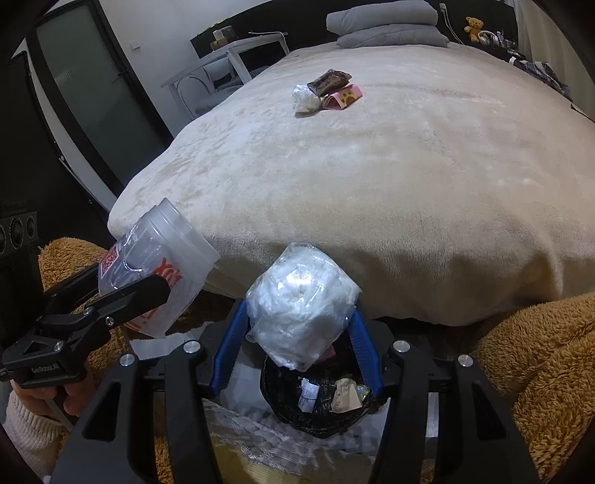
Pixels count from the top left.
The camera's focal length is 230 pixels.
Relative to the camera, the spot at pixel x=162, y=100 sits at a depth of 131.6 cm.
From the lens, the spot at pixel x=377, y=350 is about 7.5 cm away.
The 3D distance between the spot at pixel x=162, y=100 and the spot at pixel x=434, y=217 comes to 200.9 cm.
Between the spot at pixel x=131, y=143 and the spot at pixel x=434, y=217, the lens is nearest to the spot at pixel x=434, y=217.
